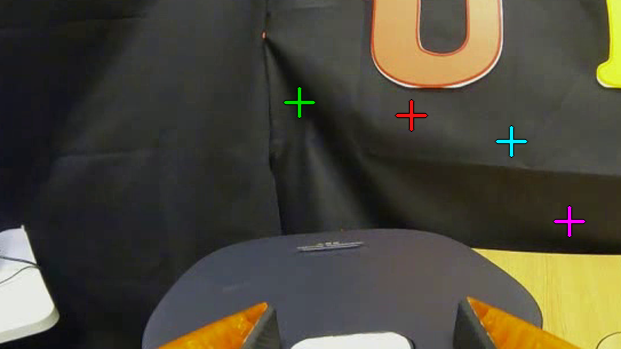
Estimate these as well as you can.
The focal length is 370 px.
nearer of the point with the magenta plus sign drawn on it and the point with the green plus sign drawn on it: the point with the magenta plus sign drawn on it
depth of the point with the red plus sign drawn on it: 67 centimetres
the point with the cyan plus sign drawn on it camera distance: 56 centimetres
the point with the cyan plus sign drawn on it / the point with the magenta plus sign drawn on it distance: 20 centimetres
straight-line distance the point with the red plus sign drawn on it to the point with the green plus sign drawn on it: 29 centimetres
